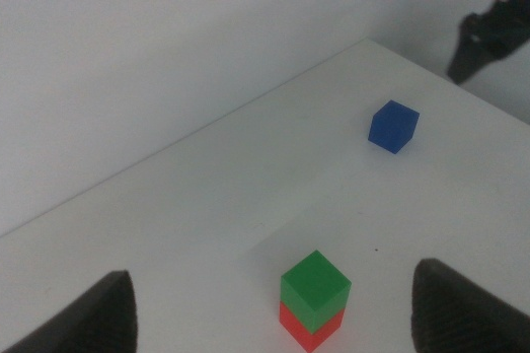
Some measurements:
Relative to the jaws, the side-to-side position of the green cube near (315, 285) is 0.046 meters right.
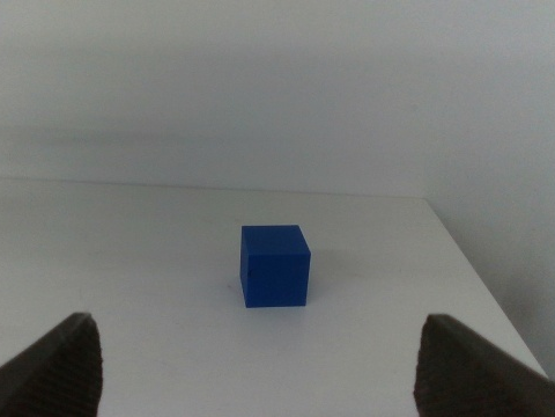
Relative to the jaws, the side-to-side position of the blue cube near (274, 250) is 0.026 meters right.
